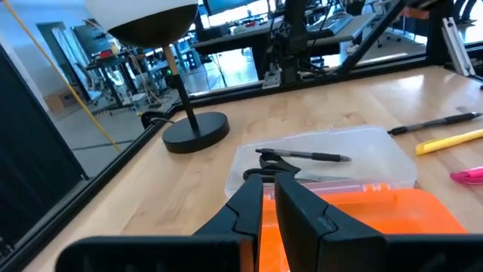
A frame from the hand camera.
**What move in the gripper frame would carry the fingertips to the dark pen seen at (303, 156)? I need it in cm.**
8.0 centimeters right / 9.6 centimeters down / 24.3 centimeters forward.

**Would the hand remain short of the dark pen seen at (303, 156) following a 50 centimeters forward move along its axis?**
Nope.

